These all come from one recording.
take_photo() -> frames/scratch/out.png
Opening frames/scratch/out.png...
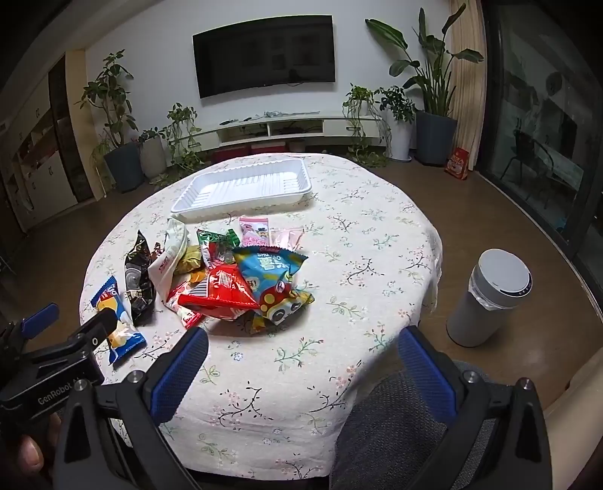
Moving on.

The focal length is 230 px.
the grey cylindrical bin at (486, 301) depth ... 19.7 inches
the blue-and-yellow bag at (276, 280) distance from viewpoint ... 8.4 inches
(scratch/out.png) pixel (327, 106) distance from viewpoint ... 76.7 inches
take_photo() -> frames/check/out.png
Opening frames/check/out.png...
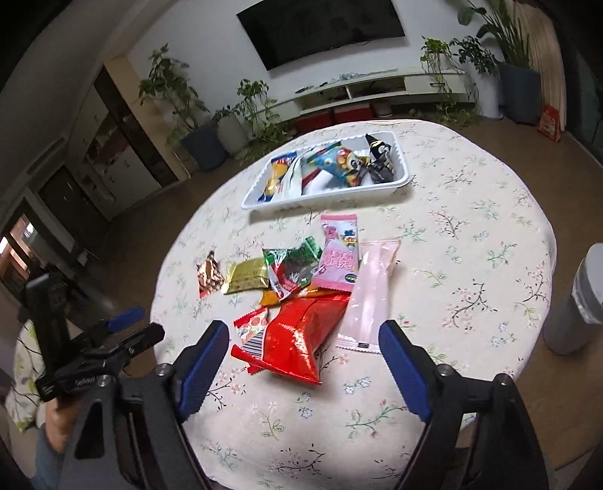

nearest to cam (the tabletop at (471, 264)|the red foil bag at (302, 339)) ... the red foil bag
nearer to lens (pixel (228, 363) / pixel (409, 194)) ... pixel (228, 363)
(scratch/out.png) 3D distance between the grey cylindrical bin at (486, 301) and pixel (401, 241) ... 16.9 inches
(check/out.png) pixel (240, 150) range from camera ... 88.9 inches
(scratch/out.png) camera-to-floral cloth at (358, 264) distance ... 12.2 inches
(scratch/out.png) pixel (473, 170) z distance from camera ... 81.1 inches
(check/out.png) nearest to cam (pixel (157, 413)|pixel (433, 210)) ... pixel (157, 413)
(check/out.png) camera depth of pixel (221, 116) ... 77.1 inches
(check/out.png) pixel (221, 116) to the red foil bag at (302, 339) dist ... 99.6 inches
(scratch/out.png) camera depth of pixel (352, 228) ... 14.6 inches
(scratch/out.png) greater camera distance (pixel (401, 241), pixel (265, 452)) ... pixel (401, 241)
